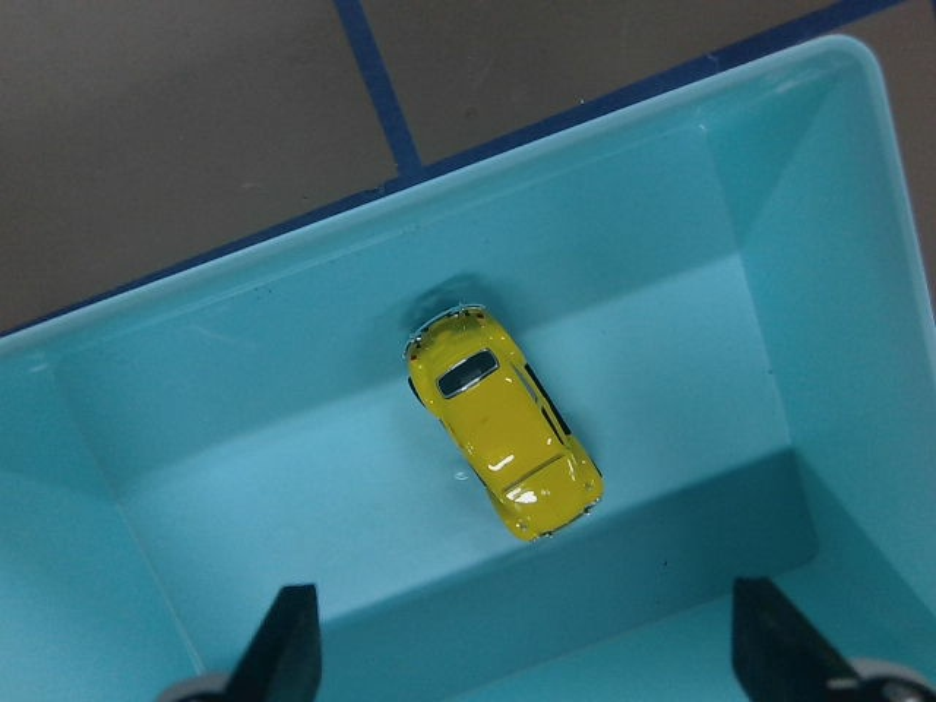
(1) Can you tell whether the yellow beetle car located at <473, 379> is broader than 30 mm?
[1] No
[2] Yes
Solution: 2
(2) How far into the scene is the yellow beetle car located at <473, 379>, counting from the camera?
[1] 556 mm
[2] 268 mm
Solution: 2
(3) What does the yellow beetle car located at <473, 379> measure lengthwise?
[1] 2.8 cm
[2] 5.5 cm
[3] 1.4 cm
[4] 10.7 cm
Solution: 4
